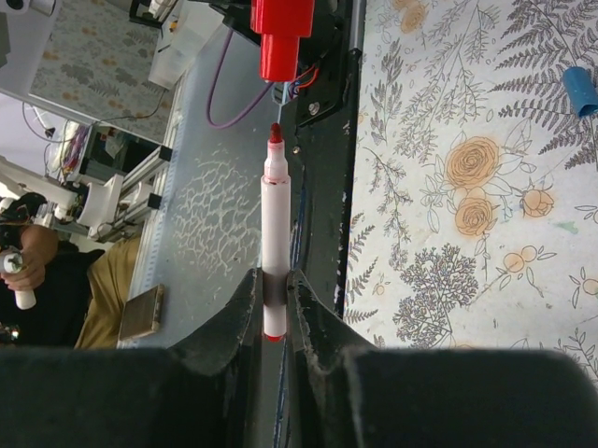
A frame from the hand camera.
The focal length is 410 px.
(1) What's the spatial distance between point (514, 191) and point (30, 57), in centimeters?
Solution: approximately 236 centimeters
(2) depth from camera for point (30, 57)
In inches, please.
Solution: approximately 76 inches
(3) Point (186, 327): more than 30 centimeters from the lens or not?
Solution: yes
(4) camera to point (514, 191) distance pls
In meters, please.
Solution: approximately 0.27 meters
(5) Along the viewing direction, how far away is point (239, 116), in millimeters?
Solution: approximately 591 millimeters
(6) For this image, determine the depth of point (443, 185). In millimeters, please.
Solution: approximately 308 millimeters
